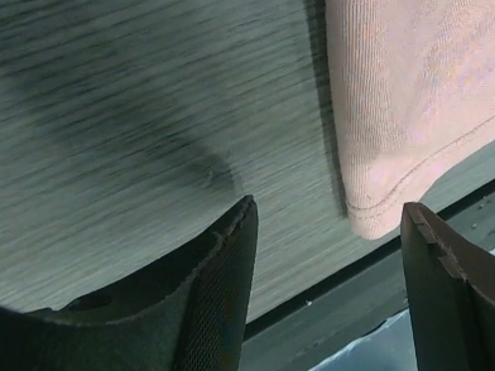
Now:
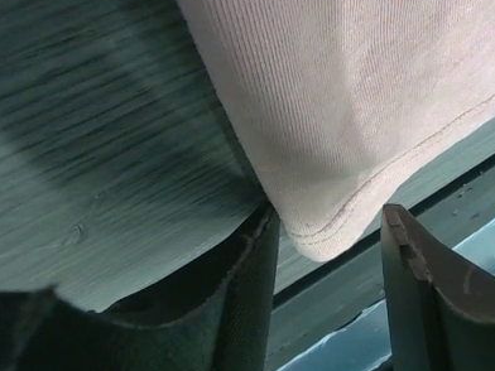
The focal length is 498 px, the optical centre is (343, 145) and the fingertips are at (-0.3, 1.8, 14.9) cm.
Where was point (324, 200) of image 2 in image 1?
[380, 177]
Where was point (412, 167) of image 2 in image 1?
[449, 161]
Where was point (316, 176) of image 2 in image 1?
[383, 148]
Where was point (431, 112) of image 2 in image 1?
[468, 111]
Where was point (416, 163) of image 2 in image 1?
[452, 158]
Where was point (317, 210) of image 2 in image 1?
[374, 185]
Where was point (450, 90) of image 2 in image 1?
[484, 93]
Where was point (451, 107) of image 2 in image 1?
[483, 109]
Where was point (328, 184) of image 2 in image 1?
[389, 160]
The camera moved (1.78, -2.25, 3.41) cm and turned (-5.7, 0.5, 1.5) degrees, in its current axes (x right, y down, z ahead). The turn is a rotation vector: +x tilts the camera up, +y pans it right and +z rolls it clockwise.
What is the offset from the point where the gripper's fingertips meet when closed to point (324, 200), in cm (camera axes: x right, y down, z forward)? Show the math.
In image 1: (380, 177)
Lens distortion: small
Without the rotation = (380, 177) rotated by (5.7, -0.5, -1.5) degrees = (376, 126)
Parallax in y = 126 - 200 = -74 px
Pixels from centre = 126 - 145 = -19 px
Depth = (focal length · move down - pixels from centre · move ahead) / parallax = (498 · (-2.25) - (-19) · 3.41) / (-74) = (-1120.5 - (-64.79)) / (-74) = -1055.71 / (-74) = 14.3 cm
Right of the camera = (x - centre x) · depth / focal length = (324 - 343) · 14.3 / 498 = -0.5 cm
Down from the camera = (y - centre y) · depth / focal length = (200 - 145) · 14.3 / 498 = 1.6 cm
From the fingertips = (right, down, depth) - fingertips = (-0.5, 1.6, 14.3) - (-0.3, 1.8, 14.9) = (-0.2, -0.2, -0.6) cm
Would the fingertips close on that exact spot? yes
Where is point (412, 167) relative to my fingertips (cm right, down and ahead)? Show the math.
In image 1: (449, 161)
Lens distortion: small
Without the rotation = (449, 161) rotated by (5.7, -0.5, -1.5) degrees = (444, 109)
Parallax in y = 109 - 167 = -58 px
Pixels from centre = 109 - 145 = -36 px
Depth = (focal length · move down - pixels from centre · move ahead) / parallax = (498 · (-2.25) - (-36) · 3.41) / (-58) = (-1120.5 - (-122.76)) / (-58) = -997.74 / (-58) = 17.2 cm
Right of the camera = (x - centre x) · depth / focal length = (412 - 343) · 17.2 / 498 = 2.4 cm
Down from the camera = (y - centre y) · depth / focal length = (167 - 145) · 17.2 / 498 = 0.8 cm
From the fingertips = (right, down, depth) - fingertips = (2.4, 0.8, 17.2) - (-0.3, 1.8, 14.9) = (2.7, -1.0, 2.3) cm
Would the fingertips close on that exact spot? no
